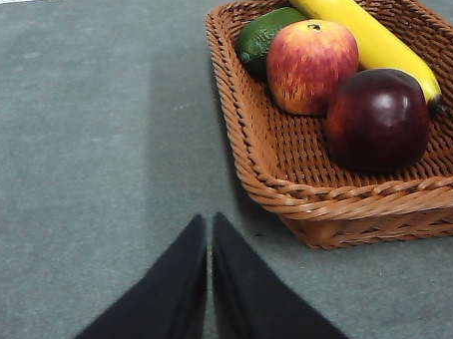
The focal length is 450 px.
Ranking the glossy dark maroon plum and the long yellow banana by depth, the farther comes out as the long yellow banana.
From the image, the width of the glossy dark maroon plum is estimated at 6 cm.
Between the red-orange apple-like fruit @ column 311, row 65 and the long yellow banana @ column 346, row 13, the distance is 9 cm.
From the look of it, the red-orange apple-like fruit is 32 cm from the camera.
